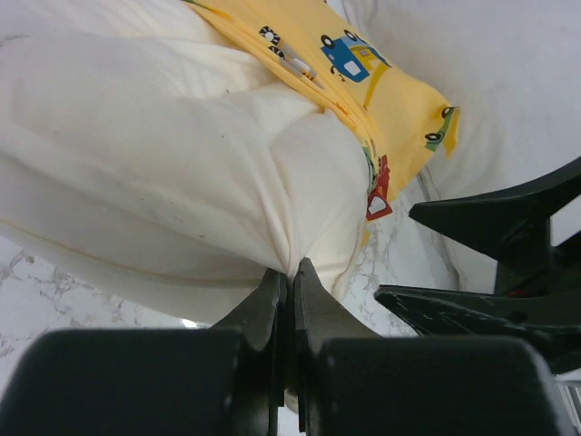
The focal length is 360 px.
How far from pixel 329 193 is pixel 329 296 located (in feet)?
0.336

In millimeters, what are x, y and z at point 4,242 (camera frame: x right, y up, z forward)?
(-232, -19, 280)

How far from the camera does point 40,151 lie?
182mm

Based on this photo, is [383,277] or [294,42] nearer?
[294,42]

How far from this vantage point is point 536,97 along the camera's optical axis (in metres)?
0.445

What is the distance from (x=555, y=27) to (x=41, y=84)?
54.2 cm

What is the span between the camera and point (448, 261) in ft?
2.036

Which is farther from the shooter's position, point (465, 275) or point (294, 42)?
point (465, 275)

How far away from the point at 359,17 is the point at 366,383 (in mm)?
626

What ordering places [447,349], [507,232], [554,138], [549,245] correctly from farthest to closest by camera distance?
[554,138] > [507,232] > [549,245] > [447,349]

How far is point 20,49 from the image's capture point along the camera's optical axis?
20.4 cm

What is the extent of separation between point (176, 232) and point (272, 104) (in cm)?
11.3

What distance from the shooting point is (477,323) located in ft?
0.634

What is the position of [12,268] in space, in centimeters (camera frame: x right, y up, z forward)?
(-22.6, -3.9, 28.1)

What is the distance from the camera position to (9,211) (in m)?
0.182

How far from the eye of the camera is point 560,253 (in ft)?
0.742

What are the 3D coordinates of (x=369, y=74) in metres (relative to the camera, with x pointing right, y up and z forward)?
(0.076, 0.148, 0.365)

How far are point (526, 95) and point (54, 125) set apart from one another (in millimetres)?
508

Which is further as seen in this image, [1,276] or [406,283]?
[406,283]

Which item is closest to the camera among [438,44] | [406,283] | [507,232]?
[507,232]

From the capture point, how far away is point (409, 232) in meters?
0.572

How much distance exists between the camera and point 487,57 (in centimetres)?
46.2

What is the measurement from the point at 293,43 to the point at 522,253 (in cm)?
25.0
